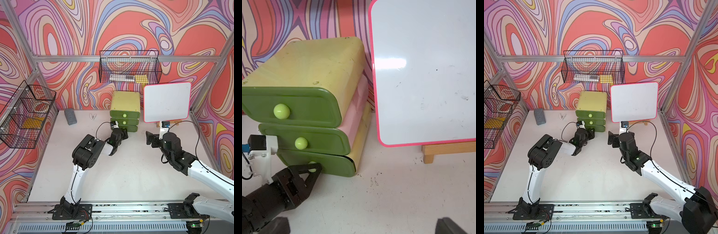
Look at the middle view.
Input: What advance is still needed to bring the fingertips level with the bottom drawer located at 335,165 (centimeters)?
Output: 22.9 centimeters.
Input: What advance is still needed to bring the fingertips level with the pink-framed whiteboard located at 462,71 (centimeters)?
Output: 27.3 centimeters.
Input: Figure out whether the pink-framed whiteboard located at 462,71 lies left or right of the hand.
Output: Should be right.
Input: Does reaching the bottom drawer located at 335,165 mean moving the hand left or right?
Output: The answer is left.
